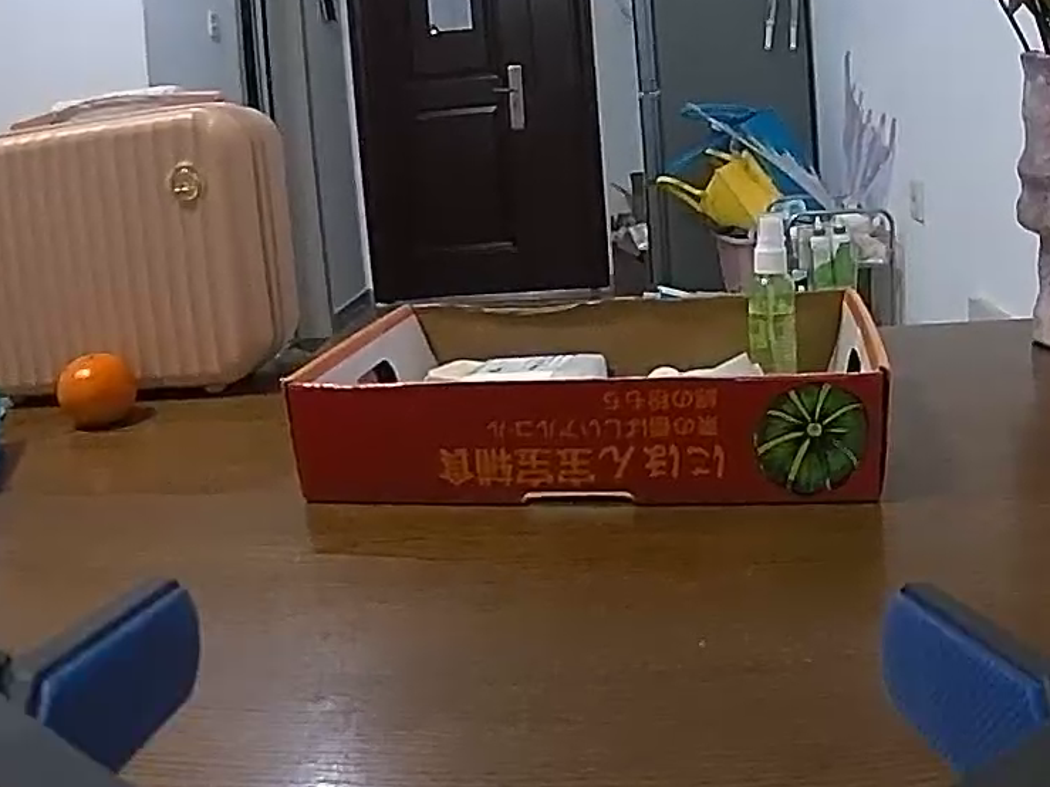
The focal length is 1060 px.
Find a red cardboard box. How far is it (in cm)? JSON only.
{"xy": [380, 435], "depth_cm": 57.8}
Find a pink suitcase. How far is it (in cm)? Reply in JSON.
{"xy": [127, 223], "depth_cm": 82.1}
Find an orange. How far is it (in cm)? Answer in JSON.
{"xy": [95, 391], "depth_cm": 77.1}
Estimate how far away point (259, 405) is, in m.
0.817
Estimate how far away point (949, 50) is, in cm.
180.4
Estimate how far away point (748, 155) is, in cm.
299.0
